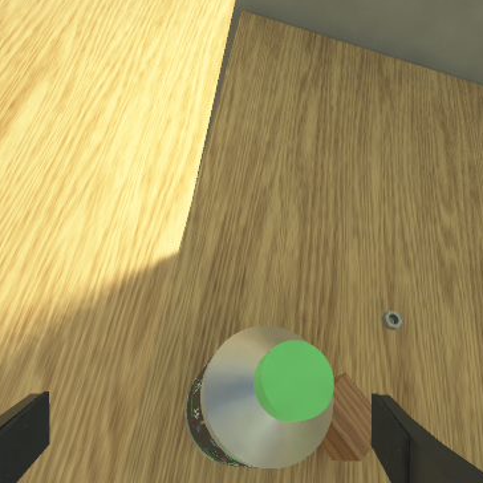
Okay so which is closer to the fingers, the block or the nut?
The block
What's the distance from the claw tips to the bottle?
56 millimeters
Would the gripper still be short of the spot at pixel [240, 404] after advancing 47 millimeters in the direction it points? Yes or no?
Yes
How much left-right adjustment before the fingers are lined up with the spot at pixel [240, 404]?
Right 8 millimeters
